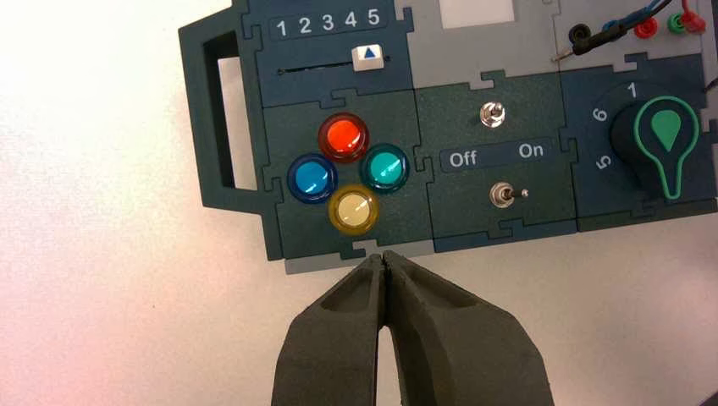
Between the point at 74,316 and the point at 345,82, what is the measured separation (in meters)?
0.318

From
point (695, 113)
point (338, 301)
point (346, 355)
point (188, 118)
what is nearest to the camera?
point (346, 355)

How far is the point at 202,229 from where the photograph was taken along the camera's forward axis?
33.0 cm

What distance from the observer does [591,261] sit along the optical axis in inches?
13.50

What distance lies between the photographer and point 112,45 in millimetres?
322

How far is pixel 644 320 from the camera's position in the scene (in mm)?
346

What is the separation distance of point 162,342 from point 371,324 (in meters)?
0.321

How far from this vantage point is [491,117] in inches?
9.57

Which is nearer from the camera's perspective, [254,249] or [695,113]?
[695,113]

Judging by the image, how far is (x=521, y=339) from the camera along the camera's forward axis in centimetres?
7.4

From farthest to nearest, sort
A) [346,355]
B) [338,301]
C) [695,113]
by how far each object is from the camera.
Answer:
[695,113]
[338,301]
[346,355]

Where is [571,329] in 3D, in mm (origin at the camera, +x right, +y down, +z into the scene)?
(201, 118, 344)

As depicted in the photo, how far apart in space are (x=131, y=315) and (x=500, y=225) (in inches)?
12.74

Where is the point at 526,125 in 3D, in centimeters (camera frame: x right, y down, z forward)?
(11.4, -5.4, 24.8)

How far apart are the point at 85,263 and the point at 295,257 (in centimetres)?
22.0

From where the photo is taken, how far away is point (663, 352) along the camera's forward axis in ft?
1.141

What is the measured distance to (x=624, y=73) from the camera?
0.251 metres

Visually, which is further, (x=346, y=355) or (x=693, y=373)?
(x=693, y=373)

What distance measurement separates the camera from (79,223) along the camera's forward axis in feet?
1.067

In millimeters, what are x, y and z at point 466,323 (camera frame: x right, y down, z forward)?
(24, 26, 81)

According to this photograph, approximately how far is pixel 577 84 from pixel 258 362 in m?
0.342

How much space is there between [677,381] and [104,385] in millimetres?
537

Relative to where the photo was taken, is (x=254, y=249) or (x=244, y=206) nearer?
(x=244, y=206)
